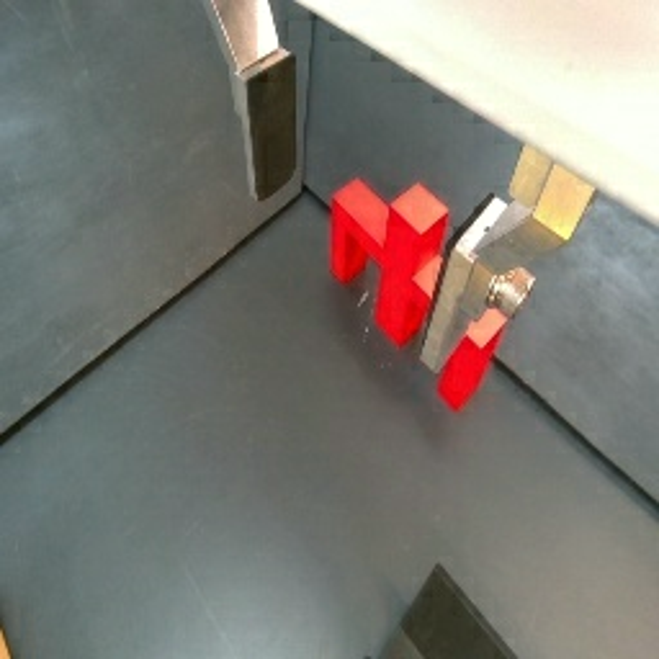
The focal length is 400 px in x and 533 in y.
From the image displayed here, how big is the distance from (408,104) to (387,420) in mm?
226

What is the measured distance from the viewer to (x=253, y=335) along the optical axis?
358mm

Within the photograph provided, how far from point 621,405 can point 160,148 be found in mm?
404

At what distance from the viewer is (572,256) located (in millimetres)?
312

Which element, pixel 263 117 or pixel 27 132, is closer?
pixel 263 117

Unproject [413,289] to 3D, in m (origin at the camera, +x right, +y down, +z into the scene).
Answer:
(0.069, -0.024, 0.304)

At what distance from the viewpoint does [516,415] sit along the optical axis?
32.4cm

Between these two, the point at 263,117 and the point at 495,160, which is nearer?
the point at 263,117

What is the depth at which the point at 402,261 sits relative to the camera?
0.301m

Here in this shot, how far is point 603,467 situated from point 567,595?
85 millimetres

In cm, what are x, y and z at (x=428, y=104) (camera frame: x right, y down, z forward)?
(9.9, -15.9, 37.2)

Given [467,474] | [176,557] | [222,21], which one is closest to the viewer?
[222,21]

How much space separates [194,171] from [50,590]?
27.2cm

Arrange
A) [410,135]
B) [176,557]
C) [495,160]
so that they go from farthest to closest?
[410,135] > [495,160] > [176,557]

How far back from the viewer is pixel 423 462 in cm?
30.5

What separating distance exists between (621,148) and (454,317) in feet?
0.221

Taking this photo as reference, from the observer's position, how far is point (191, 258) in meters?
0.376

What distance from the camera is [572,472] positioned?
301 mm

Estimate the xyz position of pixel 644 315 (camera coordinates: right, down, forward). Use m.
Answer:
(0.234, -0.009, 0.289)

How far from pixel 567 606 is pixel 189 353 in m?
0.313

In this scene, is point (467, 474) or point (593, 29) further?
point (467, 474)

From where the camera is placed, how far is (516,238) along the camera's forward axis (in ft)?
0.320

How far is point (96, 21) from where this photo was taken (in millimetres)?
327
